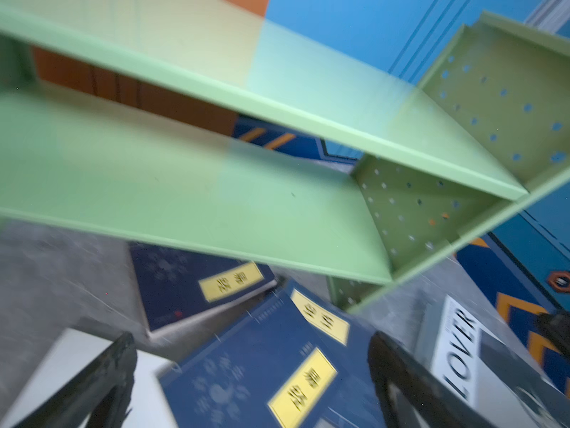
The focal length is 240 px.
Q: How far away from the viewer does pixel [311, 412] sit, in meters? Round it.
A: 0.27 meters
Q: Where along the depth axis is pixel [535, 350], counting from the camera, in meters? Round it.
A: 0.60 meters
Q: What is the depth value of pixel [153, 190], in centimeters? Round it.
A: 25 centimeters
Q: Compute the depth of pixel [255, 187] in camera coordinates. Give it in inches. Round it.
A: 13 inches
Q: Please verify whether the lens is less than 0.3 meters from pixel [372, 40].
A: no
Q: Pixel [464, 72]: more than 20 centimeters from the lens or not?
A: yes
